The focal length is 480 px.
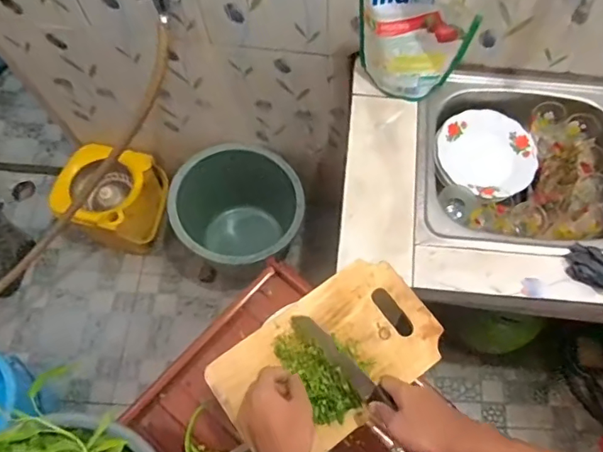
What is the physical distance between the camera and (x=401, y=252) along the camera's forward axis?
83.7 cm

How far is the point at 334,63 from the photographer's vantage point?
1.06 meters

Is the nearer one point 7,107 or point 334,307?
point 334,307

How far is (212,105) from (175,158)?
12.22 inches

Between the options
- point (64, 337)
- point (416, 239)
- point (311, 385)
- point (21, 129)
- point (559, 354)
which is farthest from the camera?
point (21, 129)

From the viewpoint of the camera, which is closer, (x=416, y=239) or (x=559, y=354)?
(x=416, y=239)

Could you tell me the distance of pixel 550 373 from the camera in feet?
4.49

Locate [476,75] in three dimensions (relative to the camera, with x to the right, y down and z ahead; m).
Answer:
(0.358, -0.304, 0.980)

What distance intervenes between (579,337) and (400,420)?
1.09 meters

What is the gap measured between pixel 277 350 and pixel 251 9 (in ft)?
2.17

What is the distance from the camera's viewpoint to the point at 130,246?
1.59 meters

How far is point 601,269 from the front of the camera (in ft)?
2.49

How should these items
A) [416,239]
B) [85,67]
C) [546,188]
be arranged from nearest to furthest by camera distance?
[416,239] < [546,188] < [85,67]

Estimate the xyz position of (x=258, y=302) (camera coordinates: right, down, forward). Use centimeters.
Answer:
(-7.7, 14.3, 88.7)

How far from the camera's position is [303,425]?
19.67 inches

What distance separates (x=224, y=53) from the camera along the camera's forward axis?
3.546 ft

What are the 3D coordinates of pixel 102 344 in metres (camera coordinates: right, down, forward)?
(-0.575, 0.350, 1.446)

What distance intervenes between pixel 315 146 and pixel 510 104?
20.70 inches

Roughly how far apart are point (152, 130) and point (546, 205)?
39.93 inches

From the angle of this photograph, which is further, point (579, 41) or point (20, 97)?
point (20, 97)

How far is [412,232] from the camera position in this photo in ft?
2.79

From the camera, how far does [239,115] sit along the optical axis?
1.28 m

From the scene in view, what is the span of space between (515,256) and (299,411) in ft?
1.60
